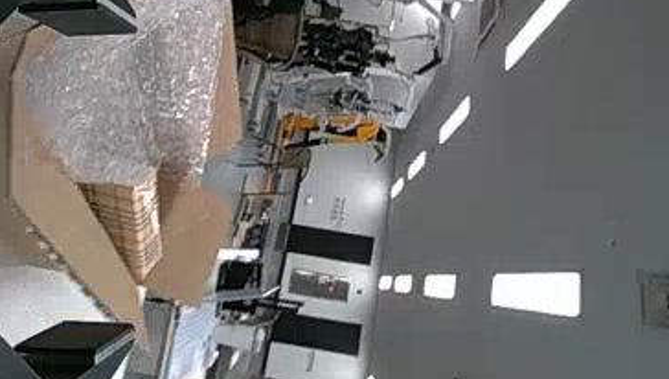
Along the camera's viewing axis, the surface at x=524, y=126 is 365 cm out.
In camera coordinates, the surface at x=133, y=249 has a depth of 34 cm.
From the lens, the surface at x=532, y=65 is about 370 cm away.
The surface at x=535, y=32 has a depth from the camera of 365 cm.
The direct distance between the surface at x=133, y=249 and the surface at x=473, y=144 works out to 510 cm.
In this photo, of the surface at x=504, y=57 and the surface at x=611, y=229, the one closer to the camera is the surface at x=611, y=229.
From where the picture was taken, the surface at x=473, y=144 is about 502 cm away.
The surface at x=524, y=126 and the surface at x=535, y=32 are 88 cm apart.
